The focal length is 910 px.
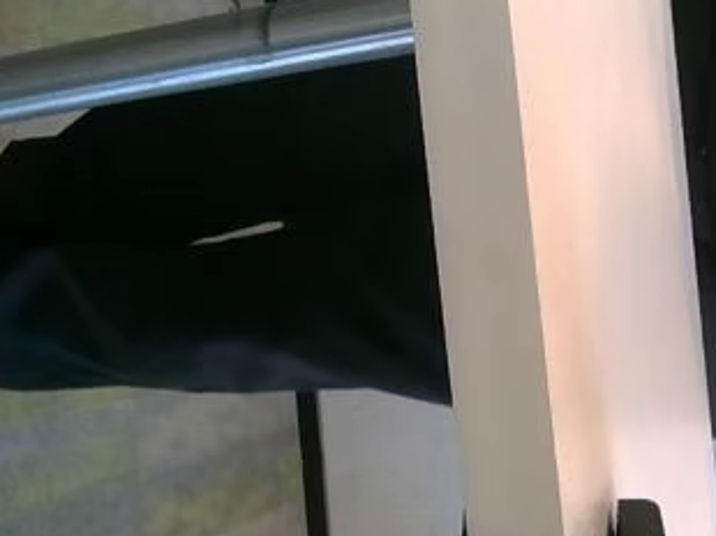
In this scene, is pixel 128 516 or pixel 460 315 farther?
pixel 128 516

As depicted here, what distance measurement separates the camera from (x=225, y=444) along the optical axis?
1425mm

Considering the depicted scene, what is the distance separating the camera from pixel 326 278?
0.689 metres

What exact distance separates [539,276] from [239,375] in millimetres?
637

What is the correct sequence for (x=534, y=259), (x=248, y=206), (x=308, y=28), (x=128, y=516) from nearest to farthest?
(x=534, y=259), (x=308, y=28), (x=248, y=206), (x=128, y=516)

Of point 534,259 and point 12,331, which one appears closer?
point 534,259

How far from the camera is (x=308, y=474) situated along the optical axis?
5.290 ft

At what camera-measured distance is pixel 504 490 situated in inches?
5.00

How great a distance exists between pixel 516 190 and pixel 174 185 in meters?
0.714

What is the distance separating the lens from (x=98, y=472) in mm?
1187

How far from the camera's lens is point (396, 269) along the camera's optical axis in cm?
66.1

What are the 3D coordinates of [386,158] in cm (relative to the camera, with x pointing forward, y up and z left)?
(70.6, 8.4, -2.4)

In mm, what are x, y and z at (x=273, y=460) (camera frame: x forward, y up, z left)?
(1534, -318, 134)

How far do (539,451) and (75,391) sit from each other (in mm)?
1114

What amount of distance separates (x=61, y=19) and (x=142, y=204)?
46.4 centimetres

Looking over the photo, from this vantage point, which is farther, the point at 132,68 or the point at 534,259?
the point at 132,68

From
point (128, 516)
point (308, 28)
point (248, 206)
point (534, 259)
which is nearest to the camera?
point (534, 259)

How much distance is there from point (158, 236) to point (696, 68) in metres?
0.510

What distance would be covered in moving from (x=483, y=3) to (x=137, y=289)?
0.679 m

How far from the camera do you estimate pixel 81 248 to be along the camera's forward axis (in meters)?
0.823

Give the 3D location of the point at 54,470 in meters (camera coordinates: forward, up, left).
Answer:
(1.129, -0.238, 0.351)

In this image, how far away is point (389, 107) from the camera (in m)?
0.698

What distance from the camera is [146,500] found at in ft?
4.139
